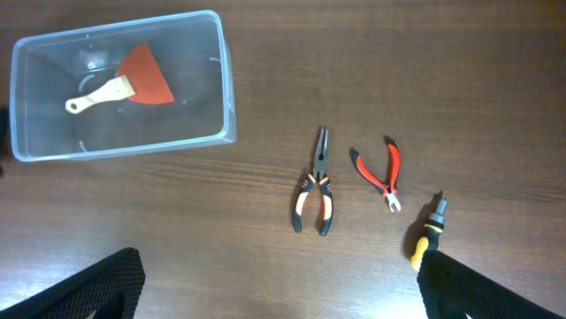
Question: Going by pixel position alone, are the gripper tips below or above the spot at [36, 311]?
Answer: Above

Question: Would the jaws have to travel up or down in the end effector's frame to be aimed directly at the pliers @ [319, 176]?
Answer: down

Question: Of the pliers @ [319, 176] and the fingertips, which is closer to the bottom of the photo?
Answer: The fingertips

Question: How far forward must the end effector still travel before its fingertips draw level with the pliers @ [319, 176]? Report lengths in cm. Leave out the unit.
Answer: 32.8

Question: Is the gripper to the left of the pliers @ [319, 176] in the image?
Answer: Yes

